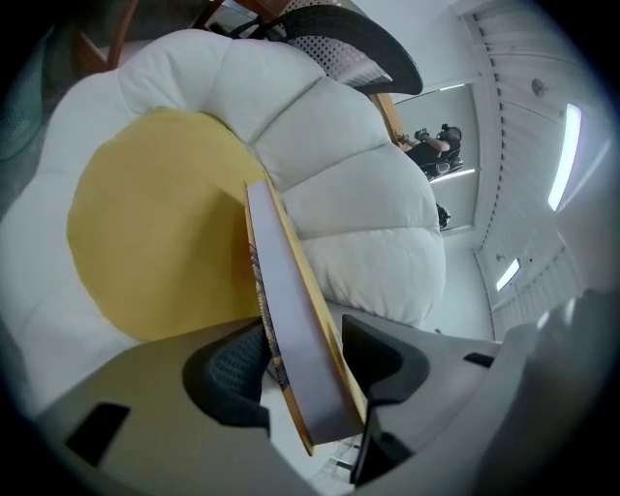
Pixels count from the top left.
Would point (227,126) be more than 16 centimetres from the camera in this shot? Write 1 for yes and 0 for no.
1
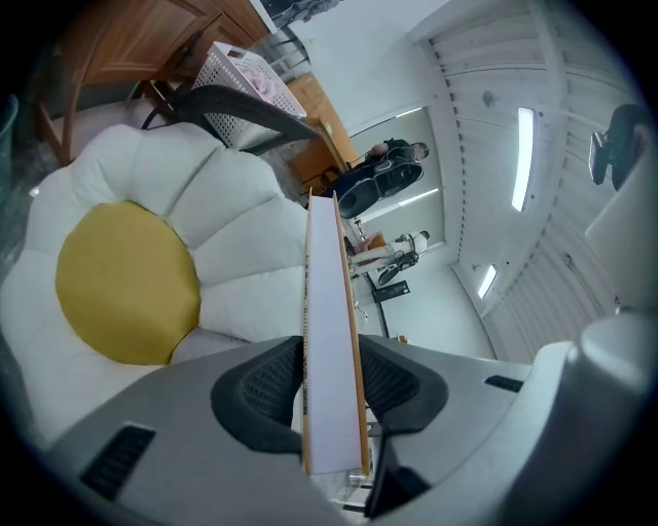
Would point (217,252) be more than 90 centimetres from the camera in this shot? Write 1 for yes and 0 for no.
0
